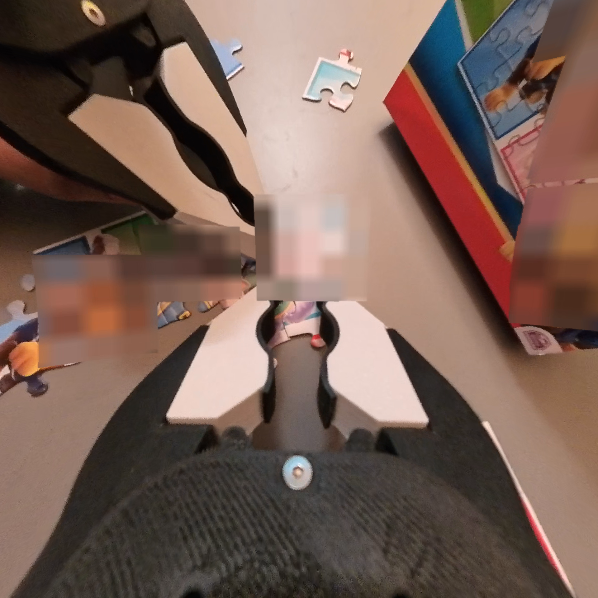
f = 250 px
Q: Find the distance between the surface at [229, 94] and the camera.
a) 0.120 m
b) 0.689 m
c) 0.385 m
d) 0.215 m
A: a) 0.120 m
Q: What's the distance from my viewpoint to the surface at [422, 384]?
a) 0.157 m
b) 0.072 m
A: b) 0.072 m
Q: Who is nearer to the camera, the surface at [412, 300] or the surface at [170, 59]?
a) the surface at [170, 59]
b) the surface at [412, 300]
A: a) the surface at [170, 59]
